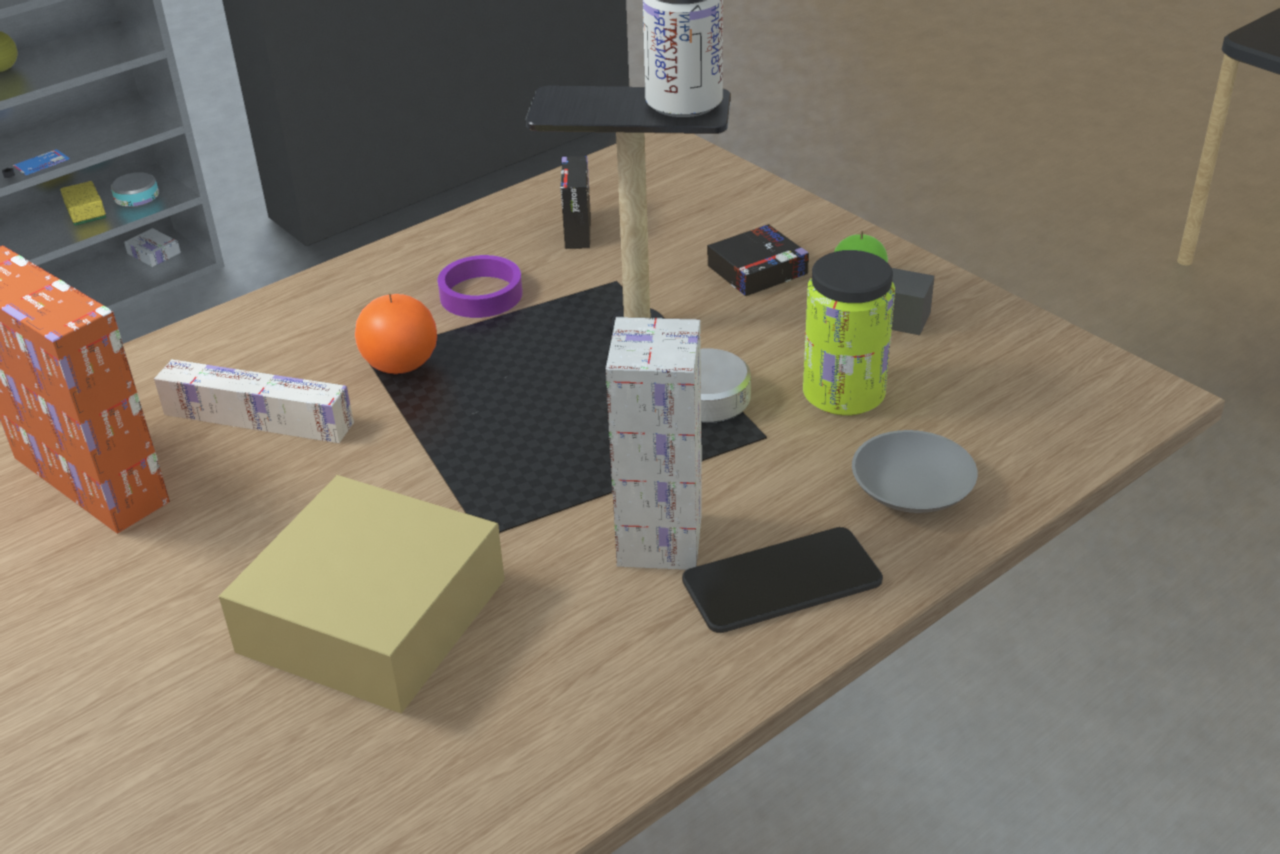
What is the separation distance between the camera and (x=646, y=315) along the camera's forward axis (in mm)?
1540

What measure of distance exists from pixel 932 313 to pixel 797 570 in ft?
1.45

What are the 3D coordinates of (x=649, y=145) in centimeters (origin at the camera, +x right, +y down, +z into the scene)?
(1.2, -36.6, 189.7)

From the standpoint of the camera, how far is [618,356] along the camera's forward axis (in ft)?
3.78

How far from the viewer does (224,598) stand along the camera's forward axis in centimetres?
116.0

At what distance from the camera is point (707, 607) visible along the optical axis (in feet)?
3.99

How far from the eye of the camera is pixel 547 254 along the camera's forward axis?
1689 millimetres

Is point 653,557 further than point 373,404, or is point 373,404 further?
point 373,404

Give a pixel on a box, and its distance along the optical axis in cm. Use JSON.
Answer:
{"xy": [73, 397], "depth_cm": 123.1}

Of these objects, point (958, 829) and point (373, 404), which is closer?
point (373, 404)

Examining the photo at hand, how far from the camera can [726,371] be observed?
143.1cm

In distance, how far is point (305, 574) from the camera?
1.18 m

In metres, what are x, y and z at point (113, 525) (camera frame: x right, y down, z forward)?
(-0.476, 0.089, 1.319)

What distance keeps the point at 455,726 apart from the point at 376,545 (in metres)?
0.17

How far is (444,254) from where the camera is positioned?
1696 millimetres

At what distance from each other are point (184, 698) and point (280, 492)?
0.25 metres

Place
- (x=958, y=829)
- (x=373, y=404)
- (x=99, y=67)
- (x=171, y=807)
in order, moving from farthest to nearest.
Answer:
(x=99, y=67)
(x=958, y=829)
(x=373, y=404)
(x=171, y=807)

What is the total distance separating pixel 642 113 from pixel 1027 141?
6.997 ft
